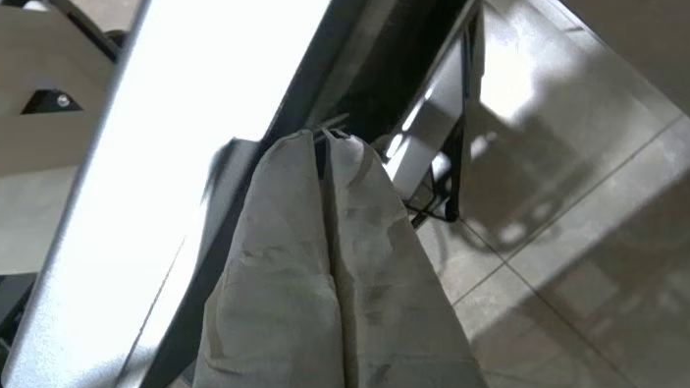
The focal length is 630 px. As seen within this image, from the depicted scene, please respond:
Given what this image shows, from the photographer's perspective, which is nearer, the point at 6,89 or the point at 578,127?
the point at 6,89

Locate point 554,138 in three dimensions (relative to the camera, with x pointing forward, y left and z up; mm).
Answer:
(1127, -347, 93)

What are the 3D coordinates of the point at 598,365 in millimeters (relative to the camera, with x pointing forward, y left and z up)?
(1203, -446, -307)

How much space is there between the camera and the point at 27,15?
425 mm

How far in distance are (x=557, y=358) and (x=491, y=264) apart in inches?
8.16

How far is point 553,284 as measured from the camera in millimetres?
1189

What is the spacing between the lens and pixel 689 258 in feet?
3.66

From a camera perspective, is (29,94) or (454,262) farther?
(454,262)

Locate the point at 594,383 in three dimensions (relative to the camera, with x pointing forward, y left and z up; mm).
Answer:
(1215, -443, -342)

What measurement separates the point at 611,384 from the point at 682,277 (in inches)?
9.15

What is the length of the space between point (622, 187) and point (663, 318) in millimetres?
238

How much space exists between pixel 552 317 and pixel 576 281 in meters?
0.08

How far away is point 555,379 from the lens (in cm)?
123.3

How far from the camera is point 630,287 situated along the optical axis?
1154 mm

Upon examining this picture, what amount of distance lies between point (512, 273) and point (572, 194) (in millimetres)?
177

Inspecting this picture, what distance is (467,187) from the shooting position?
1.19m

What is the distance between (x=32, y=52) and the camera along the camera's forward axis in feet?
1.29

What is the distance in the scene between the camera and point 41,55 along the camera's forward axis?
0.40 metres

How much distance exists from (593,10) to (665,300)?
931 mm

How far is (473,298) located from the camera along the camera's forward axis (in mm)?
1239
